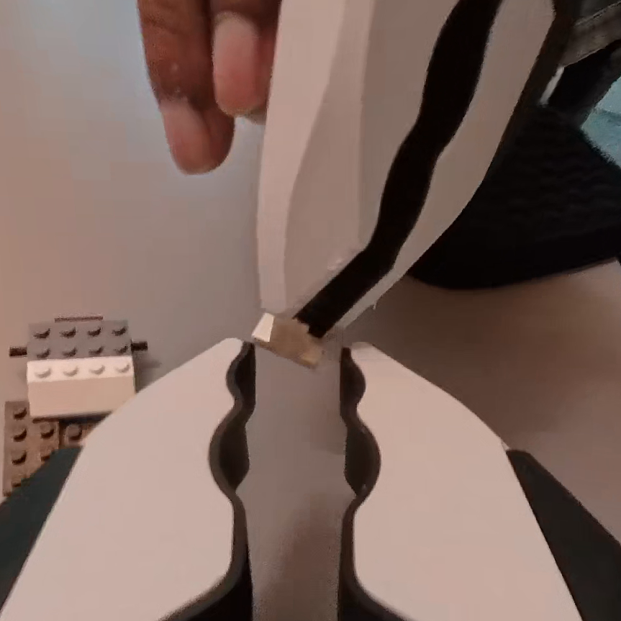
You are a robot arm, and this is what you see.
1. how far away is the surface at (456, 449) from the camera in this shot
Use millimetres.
92
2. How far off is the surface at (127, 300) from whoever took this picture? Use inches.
8.9
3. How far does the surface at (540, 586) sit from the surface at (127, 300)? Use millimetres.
191
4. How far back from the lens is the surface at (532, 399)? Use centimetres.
24.6
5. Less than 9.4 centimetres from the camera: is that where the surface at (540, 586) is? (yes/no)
Yes.
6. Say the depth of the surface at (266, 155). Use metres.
0.105
